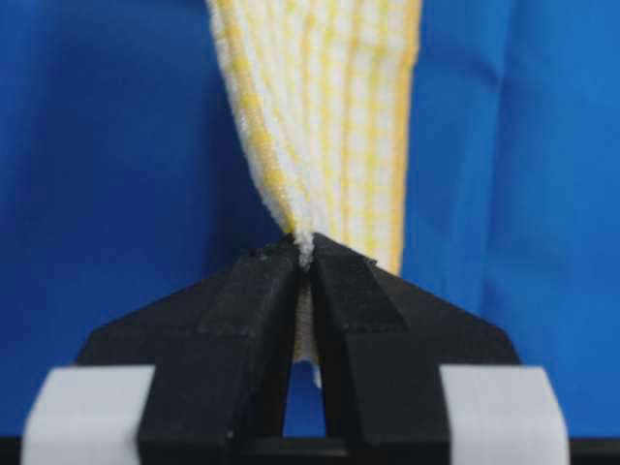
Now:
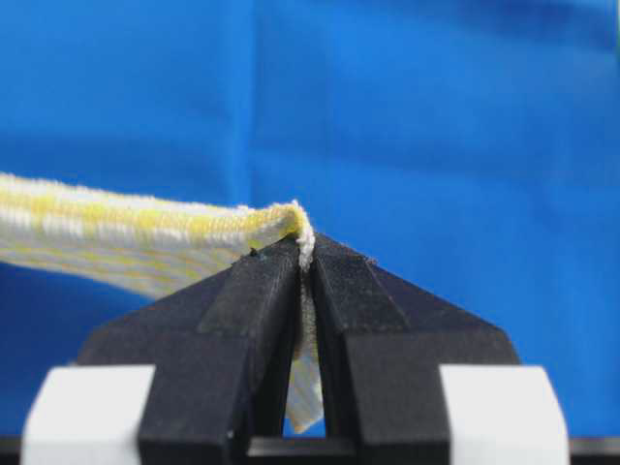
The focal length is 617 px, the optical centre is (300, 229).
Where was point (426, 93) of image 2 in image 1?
out of view
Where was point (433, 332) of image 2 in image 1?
on the gripper
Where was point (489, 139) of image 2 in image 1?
out of view
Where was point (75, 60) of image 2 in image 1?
out of view
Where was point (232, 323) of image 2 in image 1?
on the gripper
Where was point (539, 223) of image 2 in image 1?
out of view
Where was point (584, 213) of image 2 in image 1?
out of view
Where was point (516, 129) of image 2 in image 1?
out of view
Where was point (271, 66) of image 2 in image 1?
out of view
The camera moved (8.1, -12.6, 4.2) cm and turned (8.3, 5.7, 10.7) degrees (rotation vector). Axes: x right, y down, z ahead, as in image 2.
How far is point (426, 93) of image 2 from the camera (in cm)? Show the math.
Same point in image 1: out of view, so can't triangulate
Estimated depth ≈ 38.0 cm
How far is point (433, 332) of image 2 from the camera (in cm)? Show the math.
Same point in image 1: it moves with the camera, so can't triangulate
Estimated depth ≈ 8.0 cm
